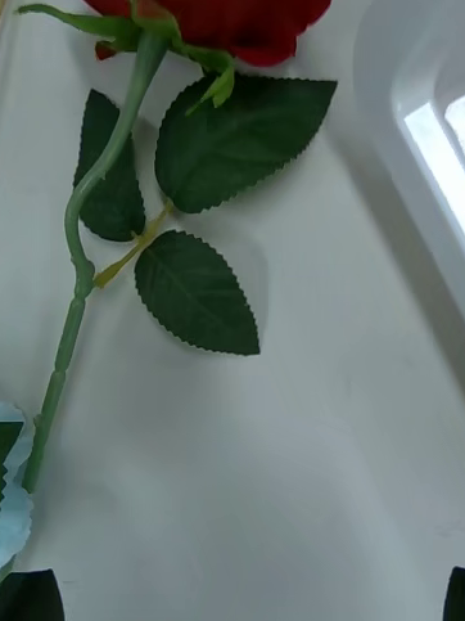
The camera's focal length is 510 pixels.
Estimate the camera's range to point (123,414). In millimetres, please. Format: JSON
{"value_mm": 205}
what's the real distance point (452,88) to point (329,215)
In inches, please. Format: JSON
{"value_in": 2}
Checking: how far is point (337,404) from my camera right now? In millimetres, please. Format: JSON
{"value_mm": 190}
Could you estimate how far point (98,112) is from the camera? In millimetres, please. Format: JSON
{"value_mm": 193}
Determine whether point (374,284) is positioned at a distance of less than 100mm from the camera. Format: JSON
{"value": false}
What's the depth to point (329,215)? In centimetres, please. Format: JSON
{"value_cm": 19}
